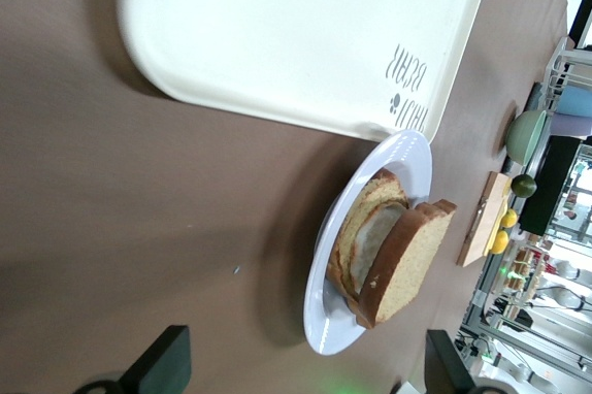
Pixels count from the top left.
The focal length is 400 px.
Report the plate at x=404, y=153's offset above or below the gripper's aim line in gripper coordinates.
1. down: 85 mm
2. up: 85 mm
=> 2.
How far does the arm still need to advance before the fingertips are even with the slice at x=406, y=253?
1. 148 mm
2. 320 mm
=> 1.
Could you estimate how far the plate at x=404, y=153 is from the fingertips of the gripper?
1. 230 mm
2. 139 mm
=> 1.
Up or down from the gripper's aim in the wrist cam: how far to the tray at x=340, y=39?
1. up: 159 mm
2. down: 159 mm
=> 1.
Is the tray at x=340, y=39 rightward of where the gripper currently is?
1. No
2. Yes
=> 2.
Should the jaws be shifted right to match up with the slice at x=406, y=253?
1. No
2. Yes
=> 2.
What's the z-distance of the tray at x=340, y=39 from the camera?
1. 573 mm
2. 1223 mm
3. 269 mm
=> 3.
